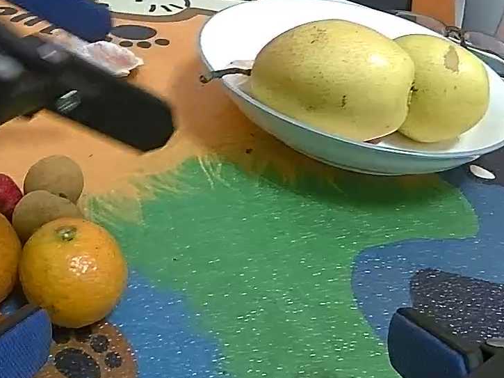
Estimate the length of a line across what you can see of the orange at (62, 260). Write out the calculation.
Physical size ≈ 3.8 cm
Edge pixels: (32, 234), (114, 306)
Size in the image = √((114 − 32)² + (306 − 234)²) = 109 px
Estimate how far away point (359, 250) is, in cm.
22.7
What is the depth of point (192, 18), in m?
0.42
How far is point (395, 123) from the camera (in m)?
0.24
